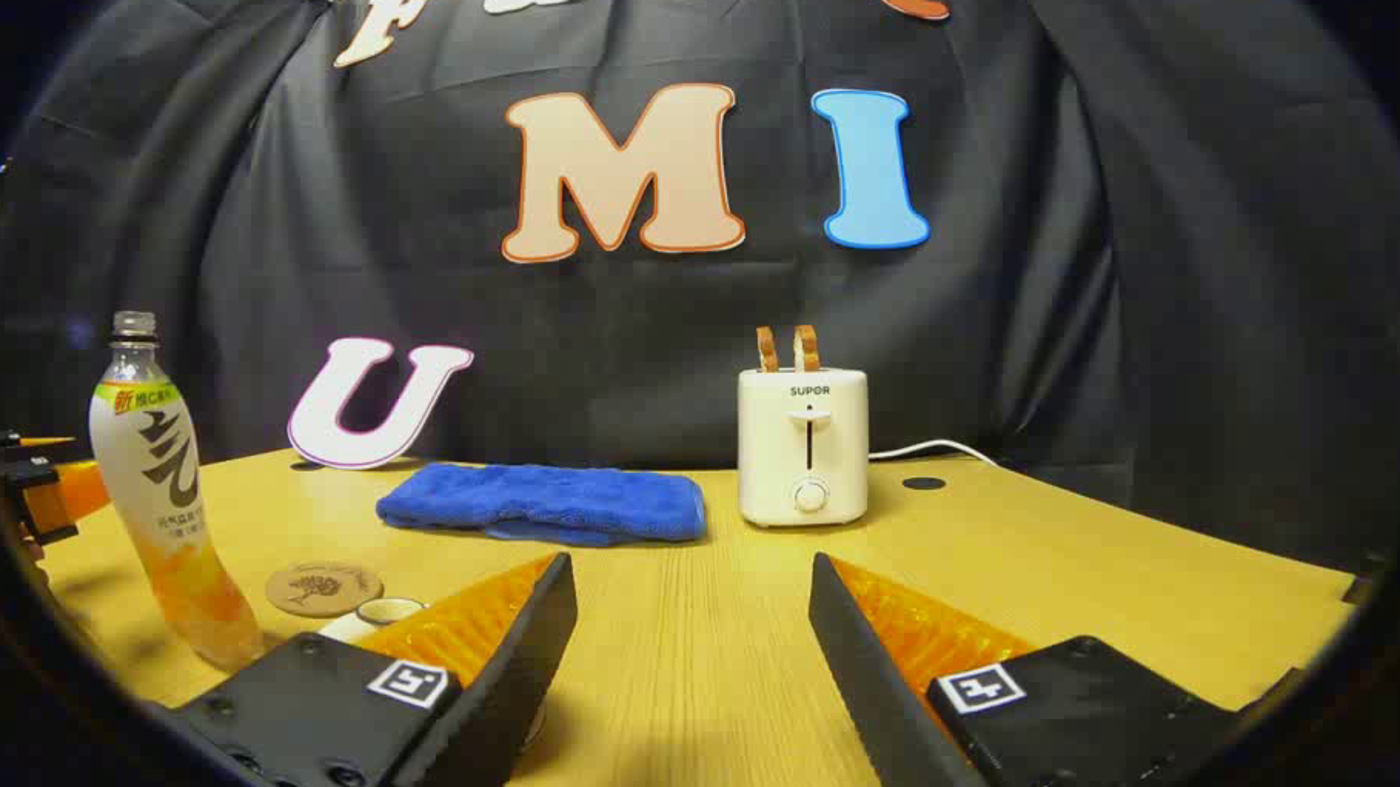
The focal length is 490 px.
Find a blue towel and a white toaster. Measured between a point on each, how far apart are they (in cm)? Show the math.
Blue towel: pixel (512, 501), depth ~ 42.5 cm
White toaster: pixel (800, 408), depth ~ 44.6 cm
Gap in the image plane ~ 29.0 cm
Depth gap = 44.6 - 42.5 = 2.1 cm
Total distance = sqrt(gap in the image plane**2 + depth gap**2) = sqrt(29.0**2 + 2.1**2) = 29.1 cm
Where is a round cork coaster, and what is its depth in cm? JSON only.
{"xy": [347, 586], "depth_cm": 25.4}
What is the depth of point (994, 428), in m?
0.70
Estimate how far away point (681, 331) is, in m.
0.74
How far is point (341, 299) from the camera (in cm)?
74.3
